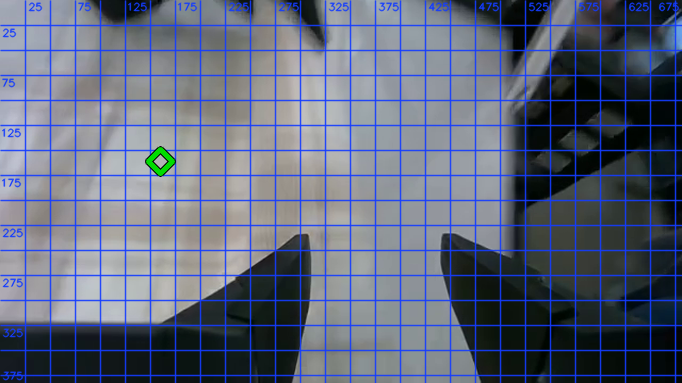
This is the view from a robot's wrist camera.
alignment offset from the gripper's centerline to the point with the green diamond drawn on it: left by 112 millimeters, then up by 8 millimeters
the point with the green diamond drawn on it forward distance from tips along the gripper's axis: 88 millimeters
